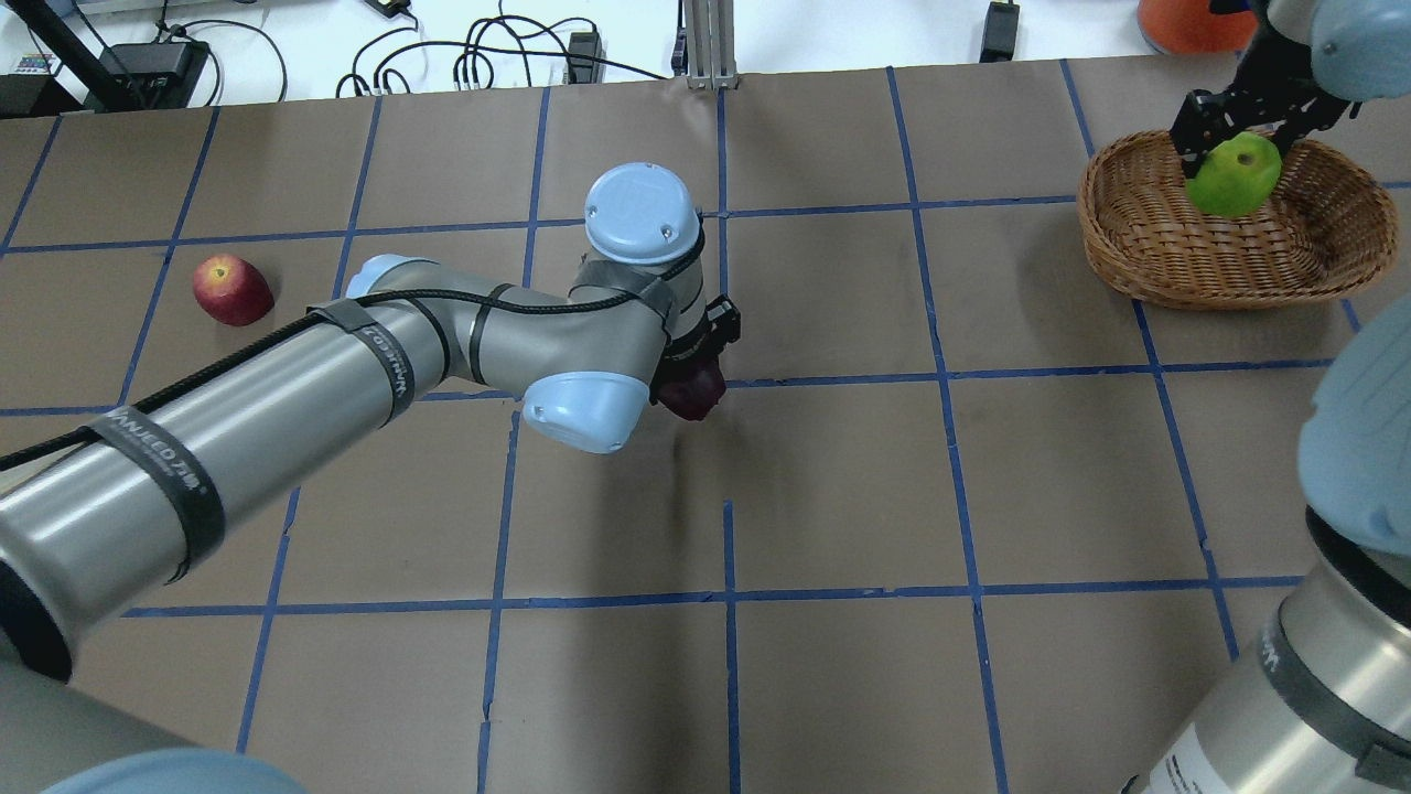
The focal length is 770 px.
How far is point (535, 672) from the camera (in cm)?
76.7
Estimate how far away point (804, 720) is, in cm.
73.1
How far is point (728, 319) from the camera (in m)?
0.740
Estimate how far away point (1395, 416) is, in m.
0.284
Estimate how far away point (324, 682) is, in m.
0.772
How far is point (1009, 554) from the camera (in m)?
0.788
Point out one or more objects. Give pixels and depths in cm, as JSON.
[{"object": "red yellow apple", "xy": [233, 291], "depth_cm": 90.8}, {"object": "black power adapter", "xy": [1001, 27], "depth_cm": 115.8}, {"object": "black monitor stand", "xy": [142, 75], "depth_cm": 122.7}, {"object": "aluminium frame post", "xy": [711, 58], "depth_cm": 102.2}]
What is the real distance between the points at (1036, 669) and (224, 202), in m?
1.141
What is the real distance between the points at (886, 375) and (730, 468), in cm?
20.8
